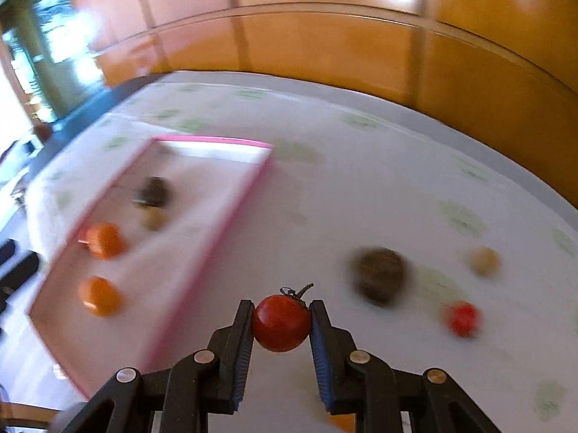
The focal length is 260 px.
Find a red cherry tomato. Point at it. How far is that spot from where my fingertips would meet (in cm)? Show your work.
Where the fingertips would meet: pixel (283, 309), depth ~ 12.9 cm
Red cherry tomato: pixel (281, 322), depth ~ 10.2 cm
Ahead = object depth - fingertip depth = 10.2 - 12.9 = -2.7 cm
Right of the fingertips ~ -0.1 cm
Down from the fingertips ~ -0.2 cm
Total distance = sqrt(ahead**2 + right**2 + down**2) = sqrt((-2.7)**2 + (-0.1)**2 + (-0.2)**2) = 2.7 cm
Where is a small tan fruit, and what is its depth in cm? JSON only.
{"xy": [484, 261], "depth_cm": 18.6}
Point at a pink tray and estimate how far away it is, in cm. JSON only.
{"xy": [219, 231], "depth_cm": 21.1}
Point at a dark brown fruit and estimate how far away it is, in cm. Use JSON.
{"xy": [379, 275], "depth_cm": 18.4}
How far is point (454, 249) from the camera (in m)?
0.213
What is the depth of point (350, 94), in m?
0.383
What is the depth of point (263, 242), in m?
0.236
